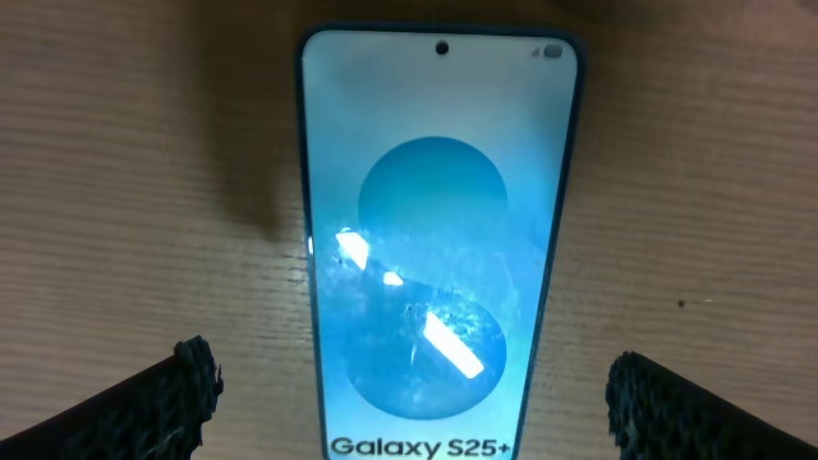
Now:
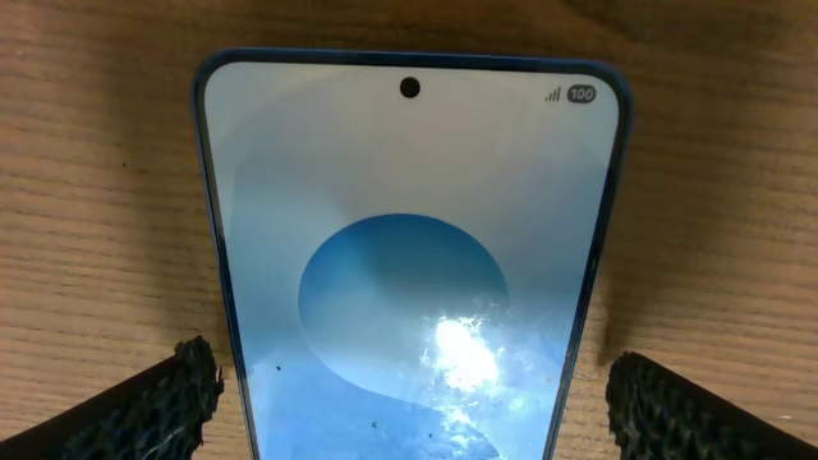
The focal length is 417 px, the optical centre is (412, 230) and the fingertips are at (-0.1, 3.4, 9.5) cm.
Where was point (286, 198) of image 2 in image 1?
[354, 129]
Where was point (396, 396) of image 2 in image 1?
[426, 283]
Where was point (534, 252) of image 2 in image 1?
[524, 164]
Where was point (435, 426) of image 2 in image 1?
[455, 306]
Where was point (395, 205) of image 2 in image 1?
[430, 129]
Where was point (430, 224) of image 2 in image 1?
[454, 144]
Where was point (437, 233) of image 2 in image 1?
[457, 152]
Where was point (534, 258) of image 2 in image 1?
[524, 169]
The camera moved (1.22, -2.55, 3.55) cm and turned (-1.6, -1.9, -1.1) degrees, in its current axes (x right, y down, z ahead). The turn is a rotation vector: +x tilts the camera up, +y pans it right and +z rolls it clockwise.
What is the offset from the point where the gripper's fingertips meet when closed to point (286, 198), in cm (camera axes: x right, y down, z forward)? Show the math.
Match in image 1: (354, 129)
Lens distortion: small
Corrected for the turn = (354, 129) rotated by (1.6, 1.9, 1.1) degrees = (370, 116)
Shift in x = 370 - 286 = 84 px
Pixels from centre = 370 - 412 = -42 px
Depth = (focal length * move right - pixels from centre * move ahead) / shift = (417 * 1.22 - (-42) * 3.55) / 84 = (508.74 - (-149.1)) / 84 = 657.84 / 84 = 7.8 cm
Right of the camera = (x - centre x) * depth / focal length = (286 - 412) * 7.8 / 417 = -2.4 cm
Down from the camera = (y - centre y) * depth / focal length = (198 - 230) * 7.8 / 417 = -0.6 cm
Offset = (right, down, depth) - fingertips = (-2.4, -0.6, 7.8) - (-0.1, 3.4, 9.5) = (-2.3, -4.0, -1.7) cm
If I closed now, would that point be between the fingertips? no
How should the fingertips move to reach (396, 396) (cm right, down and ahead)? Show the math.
Match in image 1: (426, 283)
Lens distortion: small
Corrected for the turn = (426, 283) rotated by (1.6, 1.9, 1.1) degrees = (439, 272)
Shift in y = 272 - 396 = -124 px
Pixels from centre = 272 - 230 = 42 px
Depth = (focal length * move down - pixels from centre * move ahead) / shift = (417 * (-2.55) - 42 * 3.55) / (-124) = (-1063.35 - 149.1) / (-124) = -1212.45 / (-124) = 9.8 cm
Right of the camera = (x - centre x) * depth / focal length = (396 - 412) * 9.8 / 417 = -0.4 cm
Down from the camera = (y - centre y) * depth / focal length = (396 - 230) * 9.8 / 417 = 3.9 cm
Offset = (right, down, depth) - fingertips = (-0.4, 3.9, 9.8) - (-0.1, 3.4, 9.5) = (-0.3, 0.5, 0.3) cm
If I closed now, would that point be between the fingertips? yes
